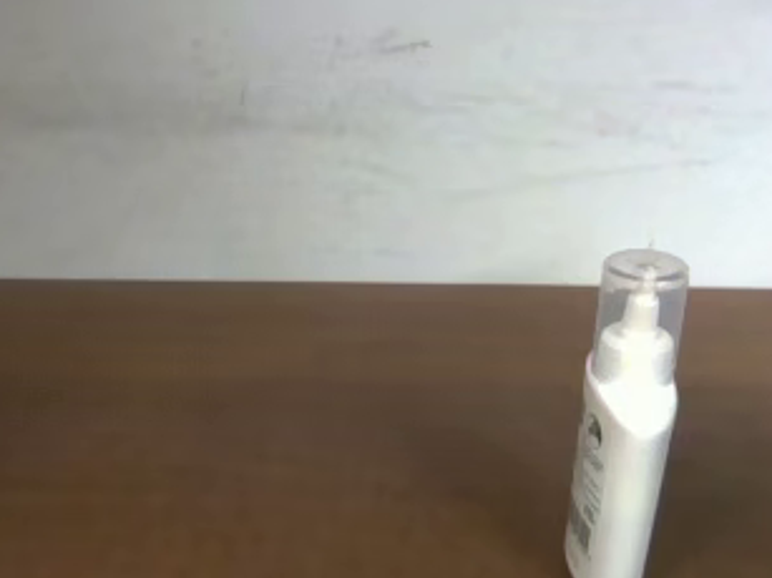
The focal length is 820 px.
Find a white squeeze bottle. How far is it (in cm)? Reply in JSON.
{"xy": [627, 423], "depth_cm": 29.5}
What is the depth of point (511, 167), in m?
0.59
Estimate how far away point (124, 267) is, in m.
0.65
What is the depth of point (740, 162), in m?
0.58
